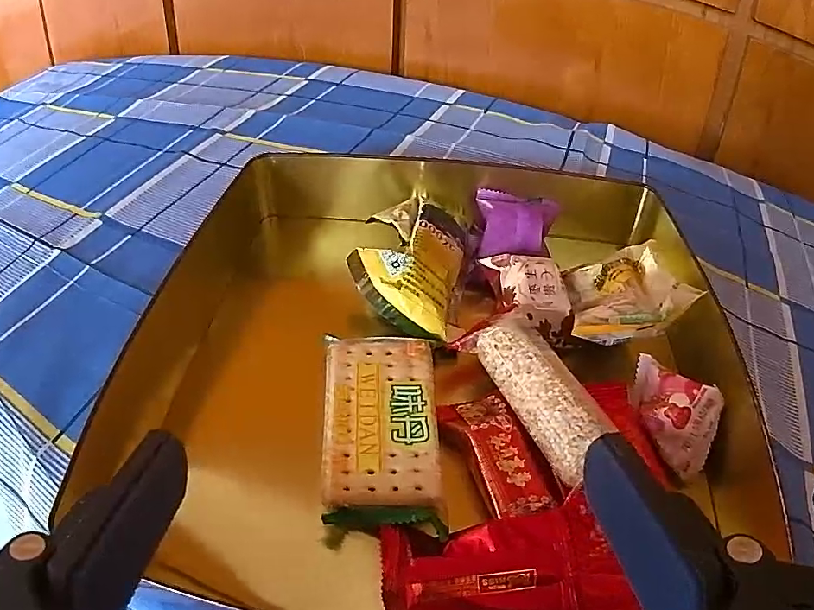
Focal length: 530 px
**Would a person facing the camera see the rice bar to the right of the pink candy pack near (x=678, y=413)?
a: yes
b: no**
a: yes

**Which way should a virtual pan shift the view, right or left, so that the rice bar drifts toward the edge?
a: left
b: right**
a: left

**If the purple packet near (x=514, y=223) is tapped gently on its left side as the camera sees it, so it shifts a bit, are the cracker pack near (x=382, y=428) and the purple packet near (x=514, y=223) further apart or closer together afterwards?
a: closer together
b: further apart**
b: further apart

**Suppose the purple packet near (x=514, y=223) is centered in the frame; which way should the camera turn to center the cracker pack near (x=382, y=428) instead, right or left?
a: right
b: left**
b: left

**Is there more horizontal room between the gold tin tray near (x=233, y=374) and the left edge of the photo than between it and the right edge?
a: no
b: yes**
a: no

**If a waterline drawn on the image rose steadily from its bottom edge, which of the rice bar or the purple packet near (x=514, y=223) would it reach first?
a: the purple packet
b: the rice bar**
b: the rice bar

